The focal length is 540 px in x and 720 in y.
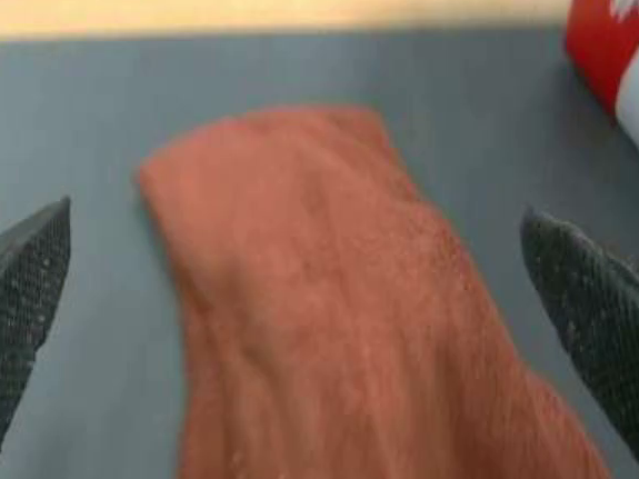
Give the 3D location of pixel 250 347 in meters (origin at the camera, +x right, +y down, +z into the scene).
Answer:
(-0.024, 0.028, 0.189)

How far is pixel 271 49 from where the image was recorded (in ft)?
1.250

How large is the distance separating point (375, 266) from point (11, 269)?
0.135 metres

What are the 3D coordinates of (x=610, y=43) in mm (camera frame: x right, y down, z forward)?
(143, -74, 285)

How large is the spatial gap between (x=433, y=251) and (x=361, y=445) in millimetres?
66

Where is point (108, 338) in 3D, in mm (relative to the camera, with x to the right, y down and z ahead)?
(-85, 30, 212)

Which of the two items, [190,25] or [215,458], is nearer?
[215,458]

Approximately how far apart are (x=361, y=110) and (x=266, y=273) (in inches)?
4.67

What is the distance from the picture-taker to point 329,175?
0.238 meters

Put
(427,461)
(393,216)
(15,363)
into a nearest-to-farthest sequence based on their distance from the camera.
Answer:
(15,363)
(427,461)
(393,216)

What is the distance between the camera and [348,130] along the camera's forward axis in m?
0.281

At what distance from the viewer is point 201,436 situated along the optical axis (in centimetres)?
17.9

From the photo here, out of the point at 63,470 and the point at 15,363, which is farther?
the point at 63,470

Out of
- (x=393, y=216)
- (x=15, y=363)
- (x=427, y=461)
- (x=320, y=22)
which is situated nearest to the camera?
(x=15, y=363)

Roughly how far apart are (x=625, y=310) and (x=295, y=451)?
0.094 meters

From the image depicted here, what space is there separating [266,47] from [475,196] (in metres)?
0.184

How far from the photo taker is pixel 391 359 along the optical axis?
0.577 feet

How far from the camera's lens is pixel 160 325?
21.7cm

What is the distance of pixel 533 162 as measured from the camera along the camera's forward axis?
0.283 metres

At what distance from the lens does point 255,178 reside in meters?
0.245

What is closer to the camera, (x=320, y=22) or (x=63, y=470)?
(x=63, y=470)

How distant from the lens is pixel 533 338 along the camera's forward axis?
212 mm

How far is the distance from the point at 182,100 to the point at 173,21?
0.383 ft
